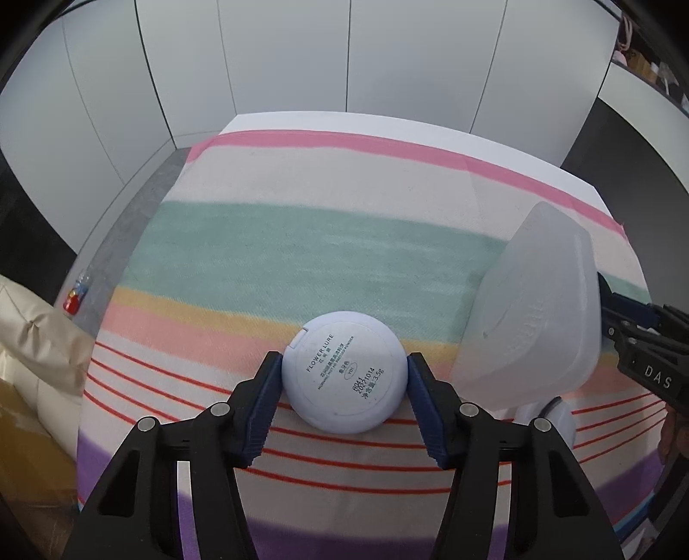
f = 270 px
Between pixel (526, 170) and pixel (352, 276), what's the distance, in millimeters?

roughly 259 millimeters

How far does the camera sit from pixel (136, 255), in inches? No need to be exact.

roughly 6 inches

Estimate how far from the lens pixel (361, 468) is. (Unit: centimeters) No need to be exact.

roughly 10 centimeters

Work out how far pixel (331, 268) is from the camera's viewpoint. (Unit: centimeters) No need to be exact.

roughly 15 centimeters

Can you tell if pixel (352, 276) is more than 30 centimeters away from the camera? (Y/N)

N

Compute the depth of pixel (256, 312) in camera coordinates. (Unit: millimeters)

roughly 139 millimeters

